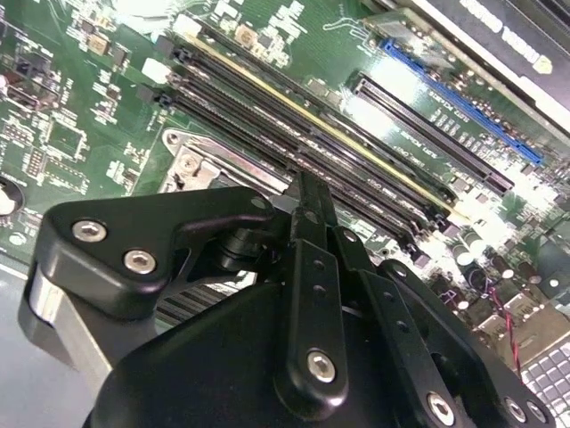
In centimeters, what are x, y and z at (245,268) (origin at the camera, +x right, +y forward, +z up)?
(-1.2, 11.0, -1.8)

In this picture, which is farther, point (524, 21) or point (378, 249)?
point (378, 249)

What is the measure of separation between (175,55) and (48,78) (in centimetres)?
6.9

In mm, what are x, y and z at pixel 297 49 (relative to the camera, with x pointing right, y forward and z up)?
(6, 151, 70)

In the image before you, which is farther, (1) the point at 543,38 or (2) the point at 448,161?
(2) the point at 448,161

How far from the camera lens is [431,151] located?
170mm

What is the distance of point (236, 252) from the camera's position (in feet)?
0.353

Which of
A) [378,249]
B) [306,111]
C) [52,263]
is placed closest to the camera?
[52,263]

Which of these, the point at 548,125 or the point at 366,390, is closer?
the point at 366,390

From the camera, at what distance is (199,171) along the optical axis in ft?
0.565

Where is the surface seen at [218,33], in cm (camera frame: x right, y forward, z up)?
(-2.8, 14.9, 7.6)

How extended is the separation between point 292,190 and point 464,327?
0.082m

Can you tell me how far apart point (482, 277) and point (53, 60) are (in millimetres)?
237

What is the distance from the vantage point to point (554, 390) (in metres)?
0.169

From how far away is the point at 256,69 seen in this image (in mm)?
155

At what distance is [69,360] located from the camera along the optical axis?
0.076 m

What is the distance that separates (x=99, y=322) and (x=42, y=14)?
0.491ft

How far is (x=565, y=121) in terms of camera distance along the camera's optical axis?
92mm

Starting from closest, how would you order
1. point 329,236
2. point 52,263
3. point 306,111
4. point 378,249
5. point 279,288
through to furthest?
point 52,263
point 279,288
point 329,236
point 306,111
point 378,249

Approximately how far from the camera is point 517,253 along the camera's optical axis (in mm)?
196

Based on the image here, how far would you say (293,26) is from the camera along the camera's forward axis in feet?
0.482

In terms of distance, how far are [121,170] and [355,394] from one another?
0.160m

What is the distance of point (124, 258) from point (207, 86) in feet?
0.359
